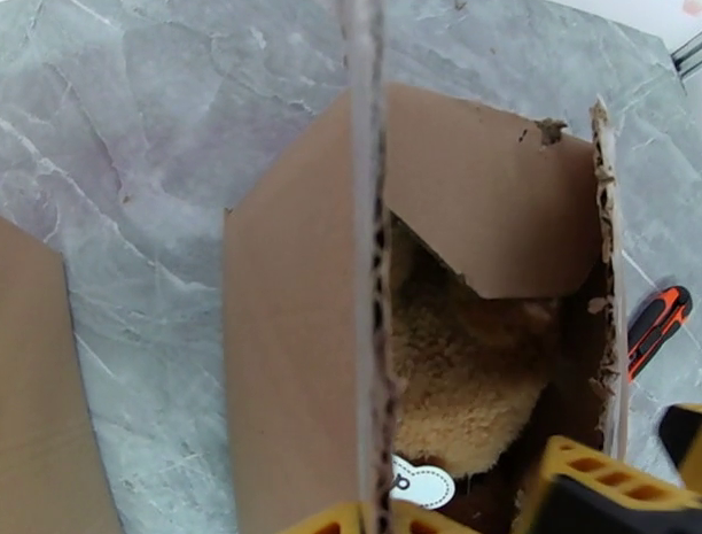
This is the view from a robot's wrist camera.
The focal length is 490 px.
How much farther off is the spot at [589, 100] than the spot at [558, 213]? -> By about 0.260 m.
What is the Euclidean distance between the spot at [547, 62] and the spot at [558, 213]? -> Straight line: 0.339 m.
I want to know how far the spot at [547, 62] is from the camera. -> 0.422 m from the camera.
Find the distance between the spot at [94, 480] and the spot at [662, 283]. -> About 0.504 m.
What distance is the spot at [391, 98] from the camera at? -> Maybe 0.141 m.
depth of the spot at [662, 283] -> Its depth is about 0.401 m.
